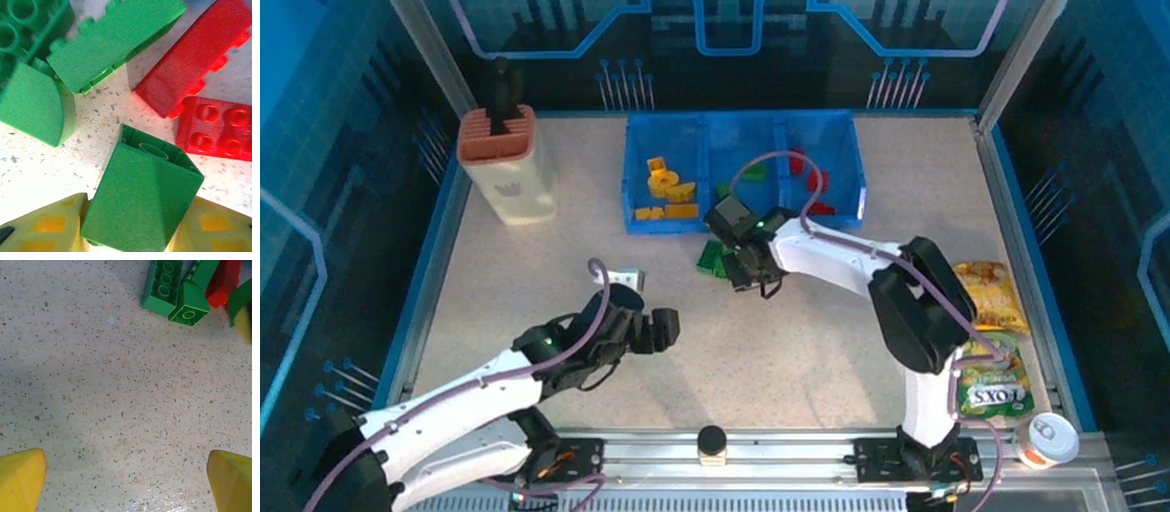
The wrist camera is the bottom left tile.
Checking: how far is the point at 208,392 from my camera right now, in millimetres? 227 millimetres
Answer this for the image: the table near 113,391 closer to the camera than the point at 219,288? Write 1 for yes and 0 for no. 1
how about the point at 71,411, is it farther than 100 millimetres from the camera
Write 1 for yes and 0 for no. 1
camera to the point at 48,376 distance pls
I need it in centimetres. 17.5 centimetres
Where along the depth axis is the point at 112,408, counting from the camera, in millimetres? 187 millimetres
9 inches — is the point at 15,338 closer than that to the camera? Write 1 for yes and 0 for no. 1
